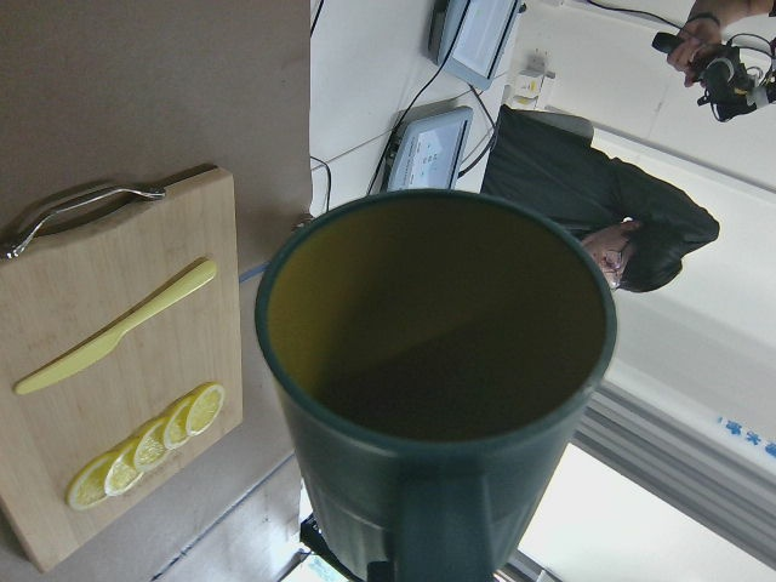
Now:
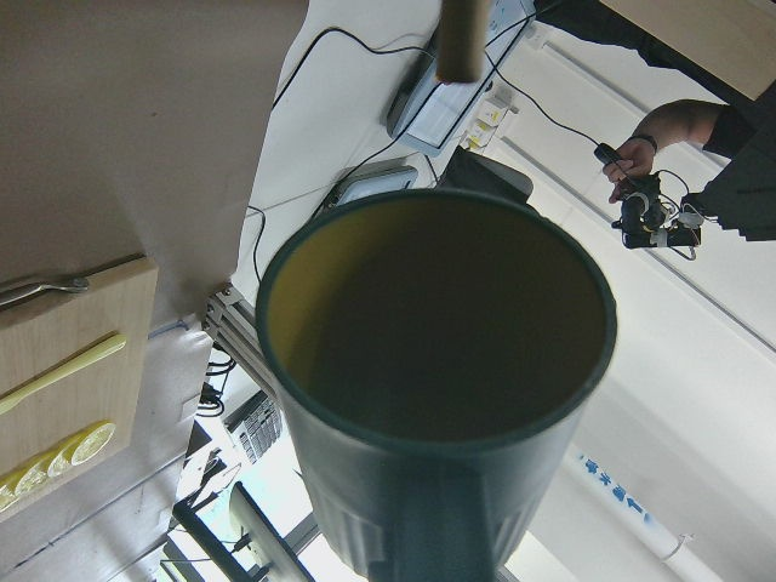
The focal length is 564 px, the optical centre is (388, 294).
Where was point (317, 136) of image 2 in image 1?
[363, 69]
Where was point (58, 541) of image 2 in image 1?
[191, 550]
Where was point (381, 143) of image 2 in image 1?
[428, 76]
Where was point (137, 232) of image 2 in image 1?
[203, 130]
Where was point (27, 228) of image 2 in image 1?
[89, 109]
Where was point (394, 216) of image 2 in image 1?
moved
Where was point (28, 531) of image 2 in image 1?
[159, 532]
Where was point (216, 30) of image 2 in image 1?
out of view
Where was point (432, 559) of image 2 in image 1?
on the gripper
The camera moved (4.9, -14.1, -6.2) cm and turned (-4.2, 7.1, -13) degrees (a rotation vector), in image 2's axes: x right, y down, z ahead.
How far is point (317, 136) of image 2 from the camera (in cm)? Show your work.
Same point in image 1: (363, 69)
Lens distortion: small
Corrected for the turn = (363, 69) rotated by (4.2, -7.1, 13) degrees = (349, 10)
Shift in y = 10 - 136 = -126 px
Pixels from centre = 10 - 294 = -284 px
Depth = (focal length * move down - pixels from centre * move ahead) / shift = (564 * (-14.1) - (-284) * (-6.2)) / (-126) = (-7952.4 - 1760.8) / (-126) = -9713.2 / (-126) = 77.1 cm
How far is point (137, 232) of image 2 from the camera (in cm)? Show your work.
Same point in image 1: (203, 130)
Lens distortion: small
Corrected for the turn = (203, 130) rotated by (4.2, -7.1, 13) degrees = (167, 26)
Shift in y = 26 - 232 = -206 px
Pixels from centre = 26 - 294 = -268 px
Depth = (focal length * move down - pixels from centre * move ahead) / shift = (564 * (-14.1) - (-268) * (-6.2)) / (-206) = (-7952.4 - 1661.6) / (-206) = -9614 / (-206) = 46.7 cm
